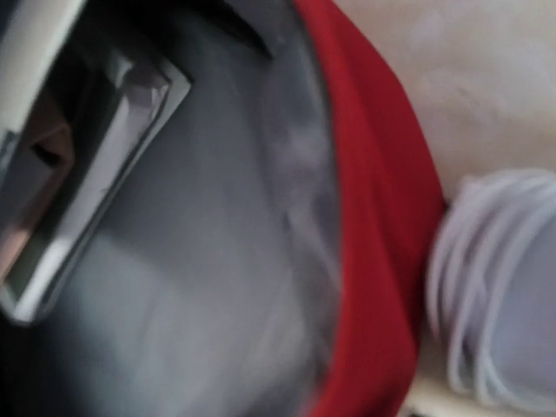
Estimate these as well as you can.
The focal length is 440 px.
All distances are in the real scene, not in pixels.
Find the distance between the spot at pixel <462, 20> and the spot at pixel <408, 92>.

about 3.5 centimeters

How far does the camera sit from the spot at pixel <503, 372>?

about 10.1 centimeters

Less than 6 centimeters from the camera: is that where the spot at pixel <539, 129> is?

no

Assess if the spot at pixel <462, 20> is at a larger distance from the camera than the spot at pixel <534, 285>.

yes

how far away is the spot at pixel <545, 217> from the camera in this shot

about 9.8 centimeters

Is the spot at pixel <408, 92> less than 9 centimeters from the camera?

no

